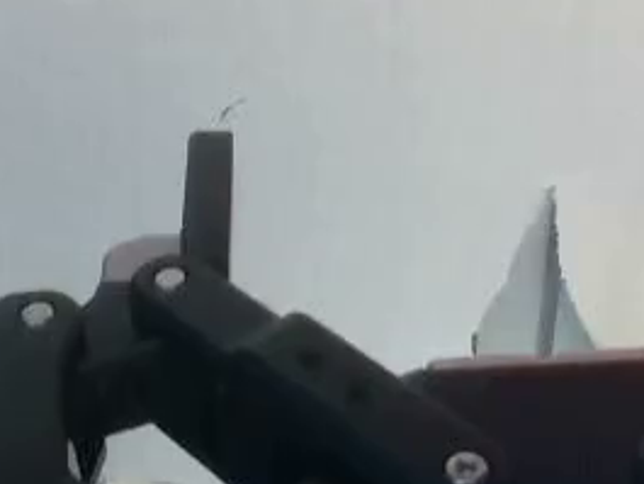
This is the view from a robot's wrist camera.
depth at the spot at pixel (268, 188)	0.698 m
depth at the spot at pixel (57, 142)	0.680 m
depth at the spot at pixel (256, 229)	0.717 m
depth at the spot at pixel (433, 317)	0.754 m
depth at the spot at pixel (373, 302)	0.749 m
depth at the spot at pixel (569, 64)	0.648 m
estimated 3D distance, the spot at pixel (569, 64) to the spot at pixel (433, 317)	0.164 m
